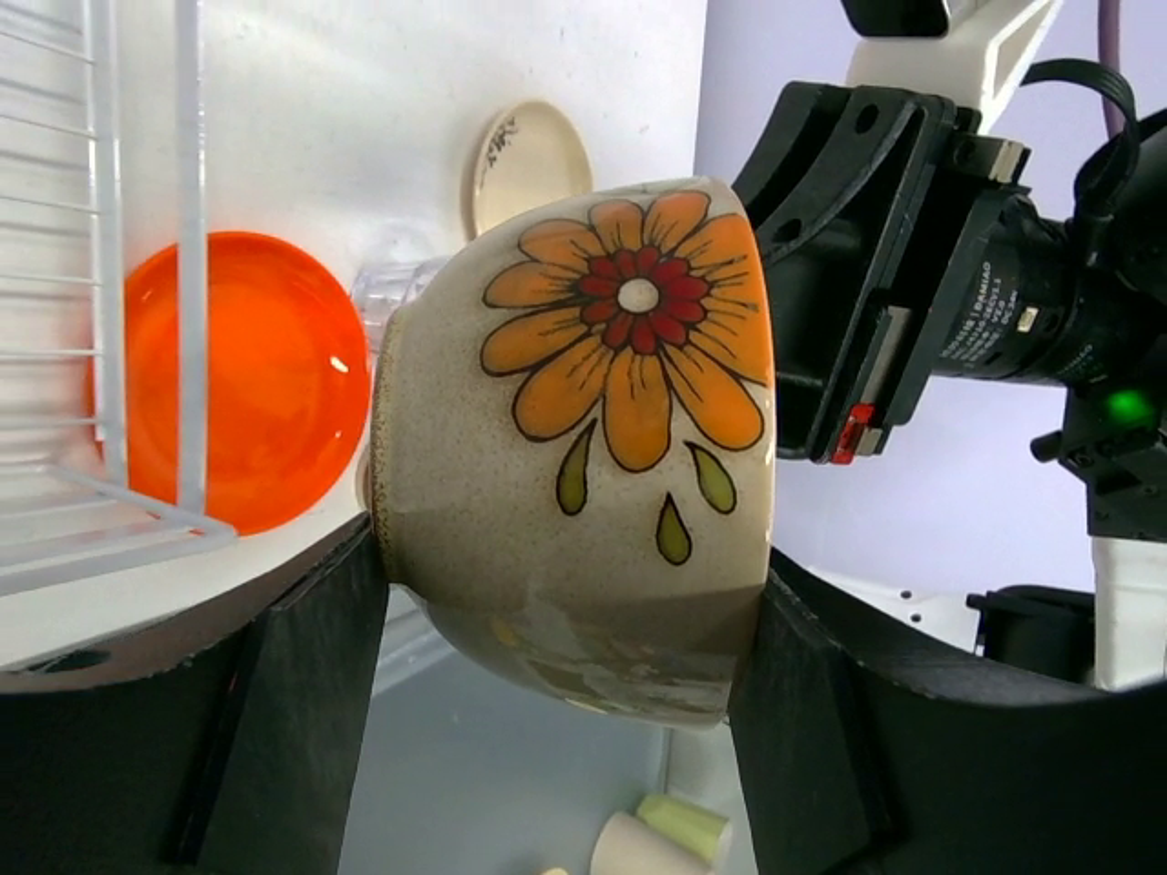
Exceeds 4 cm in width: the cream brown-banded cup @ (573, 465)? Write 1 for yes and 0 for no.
1

